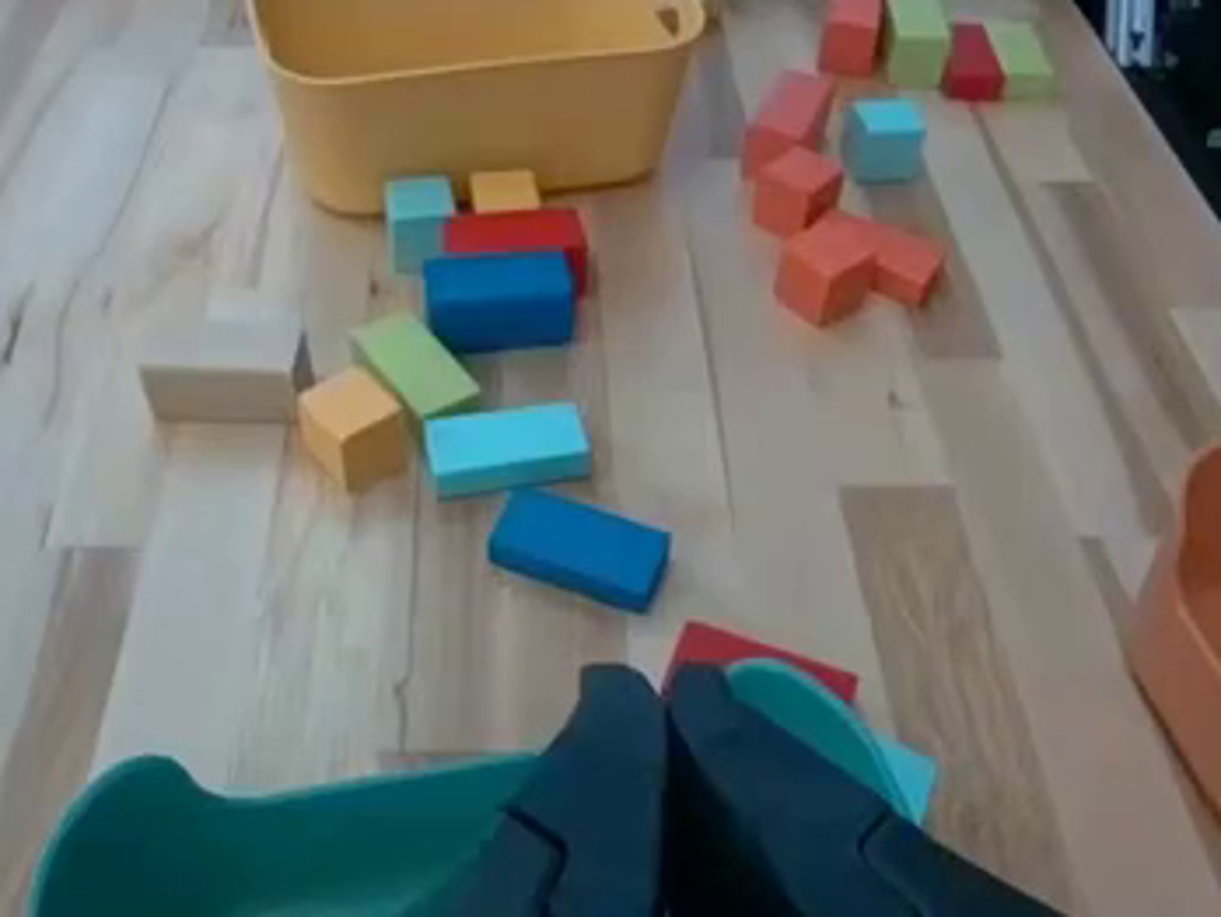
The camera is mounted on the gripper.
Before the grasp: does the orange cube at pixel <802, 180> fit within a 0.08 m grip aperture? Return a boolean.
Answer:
True
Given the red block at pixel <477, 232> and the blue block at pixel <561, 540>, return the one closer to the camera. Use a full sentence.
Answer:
Weighing the red block at pixel <477, 232> against the blue block at pixel <561, 540> for camera distance, the nearer is the blue block.
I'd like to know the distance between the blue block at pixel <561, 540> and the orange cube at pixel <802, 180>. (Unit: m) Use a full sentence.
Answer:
The distance from the blue block at pixel <561, 540> to the orange cube at pixel <802, 180> is 0.236 m.
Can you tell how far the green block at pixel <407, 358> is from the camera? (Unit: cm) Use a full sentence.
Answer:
Relative to the camera, the green block at pixel <407, 358> sits at a depth of 46.2 cm.
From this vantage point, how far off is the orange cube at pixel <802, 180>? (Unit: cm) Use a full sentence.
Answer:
From the viewpoint of this photo, the orange cube at pixel <802, 180> is 52.7 cm away.
